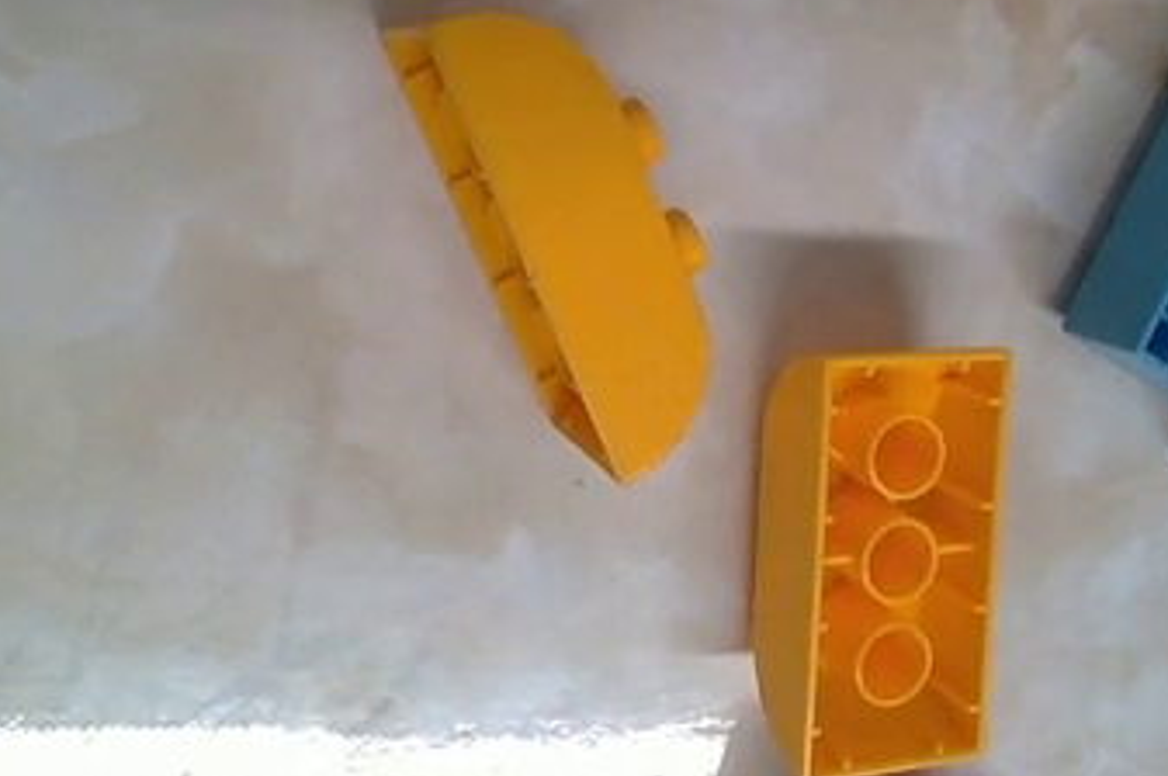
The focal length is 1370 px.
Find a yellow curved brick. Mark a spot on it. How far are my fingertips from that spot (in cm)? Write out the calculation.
Where the fingertips would meet: pixel (626, 703), depth ≈ 9.4 cm
Yellow curved brick: pixel (542, 157), depth ≈ 16.6 cm
Ahead = object depth - fingertip depth = 16.6 - 9.4 = 7.2 cm
Right of the fingertips ≈ -1.0 cm
Down from the fingertips ≈ -4.0 cm
Total distance = √(ahead² + right² + down²) = √(7.2² + (-1.0)² + (-4.0)²) = 8.3 cm
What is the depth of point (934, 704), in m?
0.210
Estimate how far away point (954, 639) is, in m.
0.210
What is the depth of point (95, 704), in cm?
18.6
